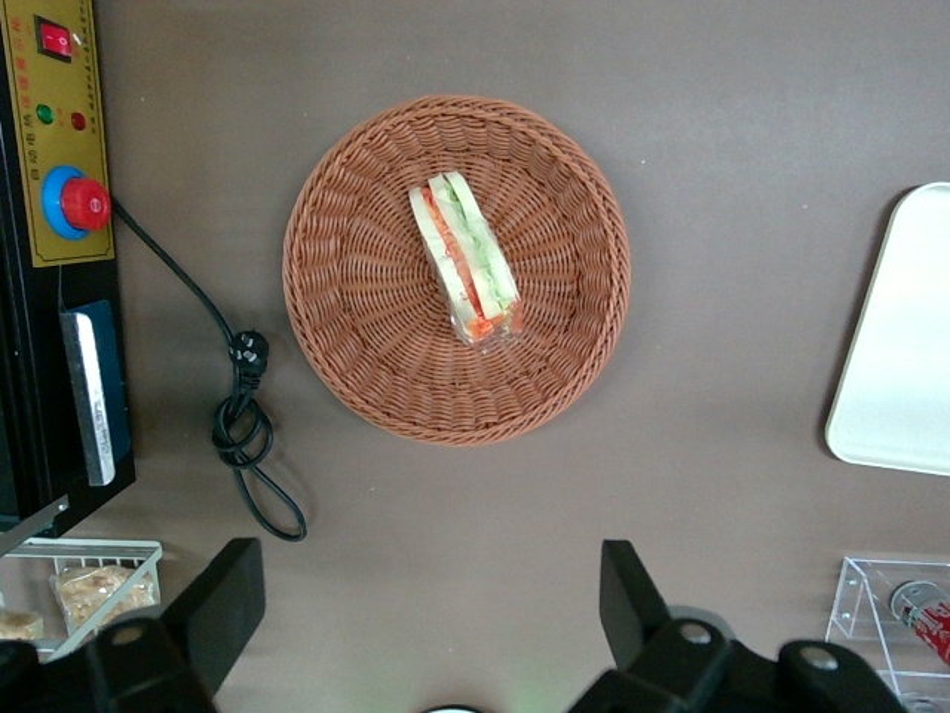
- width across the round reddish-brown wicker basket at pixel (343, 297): 29.2 cm
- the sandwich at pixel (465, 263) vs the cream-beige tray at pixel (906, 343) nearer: the sandwich
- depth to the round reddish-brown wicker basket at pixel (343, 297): 53.6 cm
